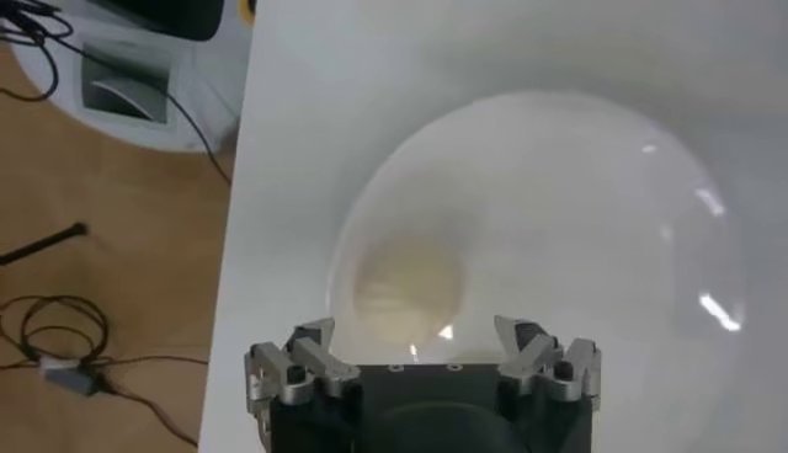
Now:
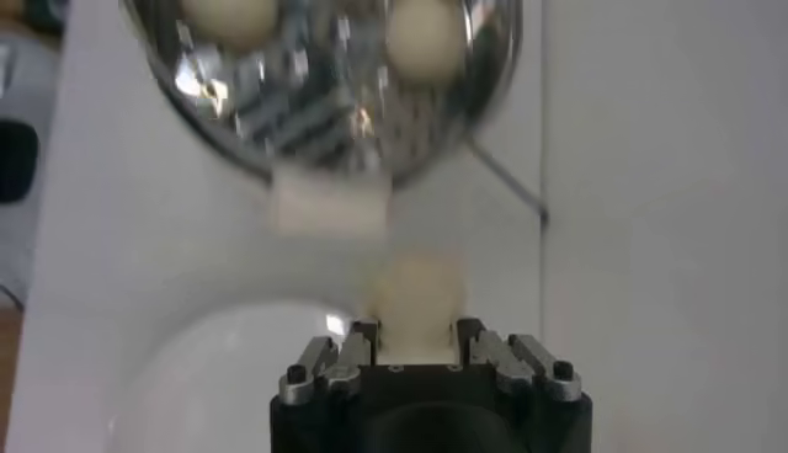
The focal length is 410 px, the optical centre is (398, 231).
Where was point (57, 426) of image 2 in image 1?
[278, 226]
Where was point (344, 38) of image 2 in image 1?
out of view
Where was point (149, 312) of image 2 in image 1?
[389, 96]
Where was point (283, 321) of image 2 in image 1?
[571, 134]
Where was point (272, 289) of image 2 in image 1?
[555, 88]
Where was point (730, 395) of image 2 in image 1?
out of view
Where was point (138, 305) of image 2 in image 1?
[376, 86]
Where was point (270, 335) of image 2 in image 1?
[549, 152]
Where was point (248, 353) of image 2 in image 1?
[514, 174]
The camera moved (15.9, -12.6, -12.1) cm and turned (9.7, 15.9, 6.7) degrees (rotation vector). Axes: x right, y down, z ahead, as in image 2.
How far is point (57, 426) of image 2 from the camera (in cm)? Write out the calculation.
Same point in image 1: (278, 226)
Lens distortion: small
Corrected for the turn = (278, 226) rotated by (-9.7, -15.9, -6.7) degrees = (141, 324)
Disparity in y = 324 − 426 = -102 px
Pixels from centre = 324 − 231 = 93 px
Depth = (focal length × move down − pixels from centre × move ahead) / disparity = (410 × (-12.6) − 93 × (-12.1)) / (-102) = (-5166 − (-1125.3)) / (-102) = -4040.7 / (-102) = 39.6 cm
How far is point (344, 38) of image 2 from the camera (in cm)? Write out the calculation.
Same point in image 1: out of view, so can't triangulate
Depth ≈ 36.0 cm
